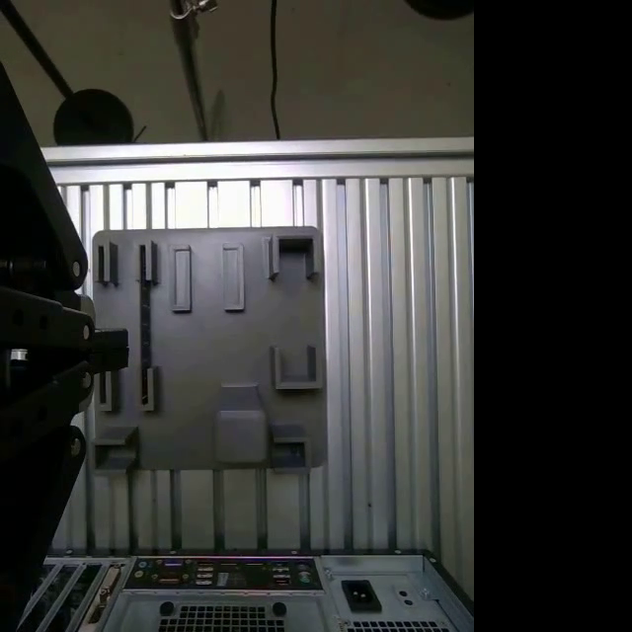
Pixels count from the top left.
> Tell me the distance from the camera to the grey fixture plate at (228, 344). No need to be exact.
around 35 centimetres
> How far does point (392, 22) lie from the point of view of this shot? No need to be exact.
around 117 centimetres
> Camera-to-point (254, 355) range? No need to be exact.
around 35 centimetres
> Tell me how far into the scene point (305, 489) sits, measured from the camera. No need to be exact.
around 35 centimetres
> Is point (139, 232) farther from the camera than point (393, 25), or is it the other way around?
point (393, 25)
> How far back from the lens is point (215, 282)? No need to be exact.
around 35 centimetres
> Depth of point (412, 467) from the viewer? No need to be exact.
around 35 centimetres
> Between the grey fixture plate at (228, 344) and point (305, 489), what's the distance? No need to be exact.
around 15 centimetres
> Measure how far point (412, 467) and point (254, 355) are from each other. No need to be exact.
around 18 centimetres
